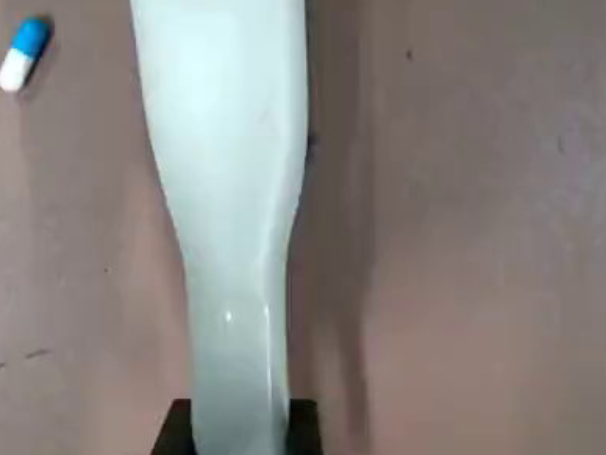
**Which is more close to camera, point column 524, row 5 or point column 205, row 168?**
point column 205, row 168

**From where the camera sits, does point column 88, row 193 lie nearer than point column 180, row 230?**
No.

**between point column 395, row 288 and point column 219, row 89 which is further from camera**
point column 395, row 288

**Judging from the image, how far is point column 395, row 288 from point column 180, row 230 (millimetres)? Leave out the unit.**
98

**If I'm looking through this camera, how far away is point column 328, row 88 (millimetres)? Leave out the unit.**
188

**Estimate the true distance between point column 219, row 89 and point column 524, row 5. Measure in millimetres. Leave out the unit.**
119

